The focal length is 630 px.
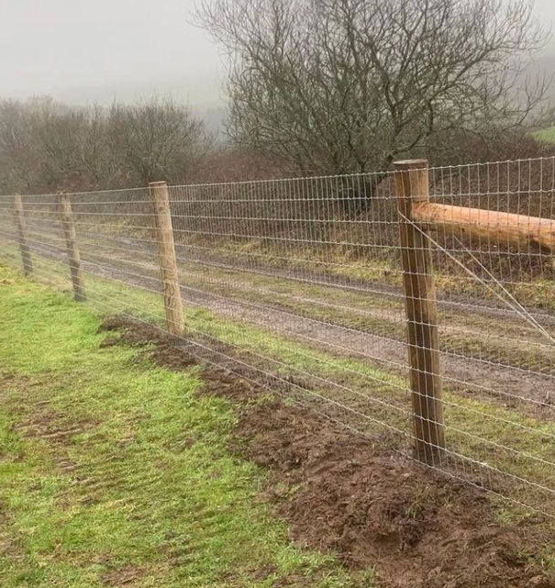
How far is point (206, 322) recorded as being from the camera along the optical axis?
7.25 metres

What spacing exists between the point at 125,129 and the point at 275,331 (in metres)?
22.6

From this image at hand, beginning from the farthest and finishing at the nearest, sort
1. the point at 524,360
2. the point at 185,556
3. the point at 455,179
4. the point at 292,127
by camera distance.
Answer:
1. the point at 292,127
2. the point at 455,179
3. the point at 524,360
4. the point at 185,556

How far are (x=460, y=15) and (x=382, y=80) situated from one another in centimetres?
224

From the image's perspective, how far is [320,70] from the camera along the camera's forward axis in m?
14.6

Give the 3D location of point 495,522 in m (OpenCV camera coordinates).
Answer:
(1.05, 1.10, 2.99)

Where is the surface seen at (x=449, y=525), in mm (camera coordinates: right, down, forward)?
(832, 1113, 3008)

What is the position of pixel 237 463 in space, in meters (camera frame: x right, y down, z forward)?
(-0.25, 1.08, 4.05)

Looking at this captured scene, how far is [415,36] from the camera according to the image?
13764mm

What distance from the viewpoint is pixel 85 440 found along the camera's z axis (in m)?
4.75

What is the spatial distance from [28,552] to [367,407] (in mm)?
2428

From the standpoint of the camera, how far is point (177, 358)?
6.36 meters

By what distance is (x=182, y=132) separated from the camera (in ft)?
86.2

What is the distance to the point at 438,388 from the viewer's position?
3480mm

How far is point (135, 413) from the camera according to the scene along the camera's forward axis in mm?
5141

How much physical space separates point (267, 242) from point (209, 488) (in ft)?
7.35

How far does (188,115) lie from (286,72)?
504 inches

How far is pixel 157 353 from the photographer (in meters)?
6.57

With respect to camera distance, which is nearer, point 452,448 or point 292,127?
point 452,448

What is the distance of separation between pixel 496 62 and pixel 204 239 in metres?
10.3

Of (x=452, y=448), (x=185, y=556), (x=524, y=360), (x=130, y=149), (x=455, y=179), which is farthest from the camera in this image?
(x=130, y=149)

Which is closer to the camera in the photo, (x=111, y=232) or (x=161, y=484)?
(x=161, y=484)

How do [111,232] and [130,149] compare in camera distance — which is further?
[130,149]
